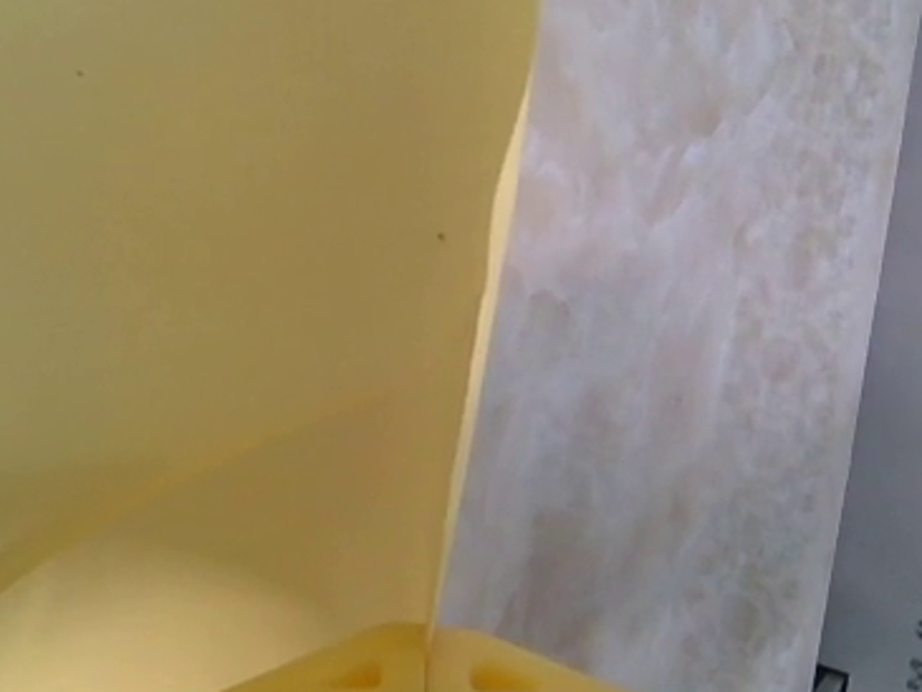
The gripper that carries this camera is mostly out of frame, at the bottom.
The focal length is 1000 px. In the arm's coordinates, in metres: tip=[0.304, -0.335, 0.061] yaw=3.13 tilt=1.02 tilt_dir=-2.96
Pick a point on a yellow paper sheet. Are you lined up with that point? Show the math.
Yellow paper sheet: at (87, 39)
Spot straight below the gripper: (110, 547)
Error right in the image ≈ 0.004 m
Error up in the image ≈ 0.058 m
Image right, in the arm's axes = (cos(yaw), sin(yaw)) = (cos(3.13), sin(3.13)) = (-1.000, 0.012)
Image up, in the arm's axes = (-sin(yaw), cos(yaw)) = (-0.012, -1.000)
Move = error right × image right + error up × image up = 0.004 × (-1.000, 0.012) + 0.058 × (-0.012, -1.000) = (-0.005, -0.058) m
New position = tip + move = (0.304, -0.335) + (-0.005, -0.058) = (0.299, -0.393) m
Length of the move = √((-0.005)² + (-0.058)²) = 0.058 m
Lined up (within 0.02 m)? 0.058 ≥ 0.02, so no
